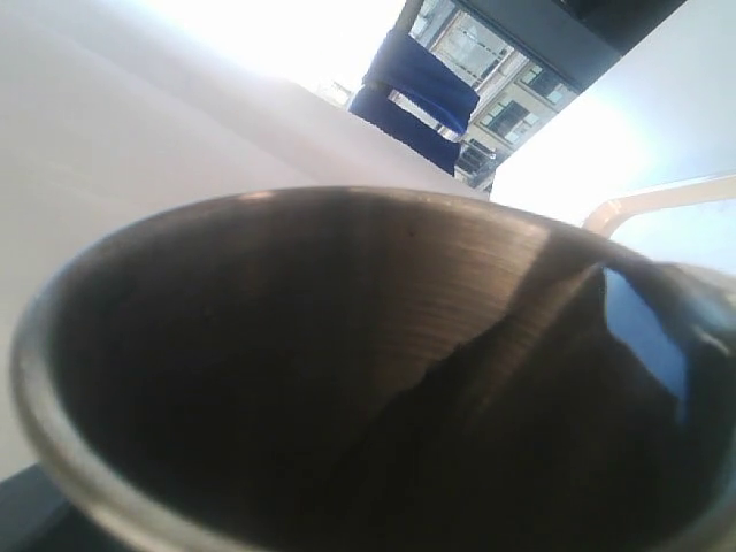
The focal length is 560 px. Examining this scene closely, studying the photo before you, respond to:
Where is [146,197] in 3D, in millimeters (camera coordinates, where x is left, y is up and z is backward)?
(199, 48, -514)

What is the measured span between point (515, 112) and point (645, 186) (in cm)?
246.8

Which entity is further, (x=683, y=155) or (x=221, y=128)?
(x=221, y=128)

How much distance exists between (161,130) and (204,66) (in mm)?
107

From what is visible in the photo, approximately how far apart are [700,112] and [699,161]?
0.176 ft

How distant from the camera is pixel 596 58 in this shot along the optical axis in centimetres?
201.2

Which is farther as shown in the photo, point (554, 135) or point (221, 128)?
point (554, 135)

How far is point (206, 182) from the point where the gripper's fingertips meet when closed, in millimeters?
468

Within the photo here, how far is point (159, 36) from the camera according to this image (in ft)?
2.00

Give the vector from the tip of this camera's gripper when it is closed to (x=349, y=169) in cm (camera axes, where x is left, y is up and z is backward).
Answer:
(2.2, 12.4, -51.9)

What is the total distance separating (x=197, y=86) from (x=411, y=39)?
43.90 inches

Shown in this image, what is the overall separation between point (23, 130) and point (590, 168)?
1.667 feet

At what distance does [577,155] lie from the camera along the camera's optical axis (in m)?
0.57

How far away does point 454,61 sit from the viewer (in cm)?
287.0

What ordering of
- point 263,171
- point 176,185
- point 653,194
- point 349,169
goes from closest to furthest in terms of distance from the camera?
point 653,194 → point 176,185 → point 263,171 → point 349,169

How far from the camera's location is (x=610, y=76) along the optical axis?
60.0 cm

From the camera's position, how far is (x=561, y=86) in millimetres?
2159

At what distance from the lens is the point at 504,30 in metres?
2.12

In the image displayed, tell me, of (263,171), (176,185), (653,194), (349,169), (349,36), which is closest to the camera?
(653,194)

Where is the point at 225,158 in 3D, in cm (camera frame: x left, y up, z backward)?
(14.2, 9.4, -57.3)

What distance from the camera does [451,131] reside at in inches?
59.52

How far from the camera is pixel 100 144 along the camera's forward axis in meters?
0.52

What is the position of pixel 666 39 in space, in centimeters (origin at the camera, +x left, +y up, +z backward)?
(-27.9, 19.6, -53.2)

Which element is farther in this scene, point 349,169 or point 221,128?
point 349,169

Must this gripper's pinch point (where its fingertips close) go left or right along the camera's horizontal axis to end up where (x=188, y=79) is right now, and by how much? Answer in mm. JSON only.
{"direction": "left", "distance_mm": 190}

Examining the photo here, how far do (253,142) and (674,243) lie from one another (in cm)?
40.6
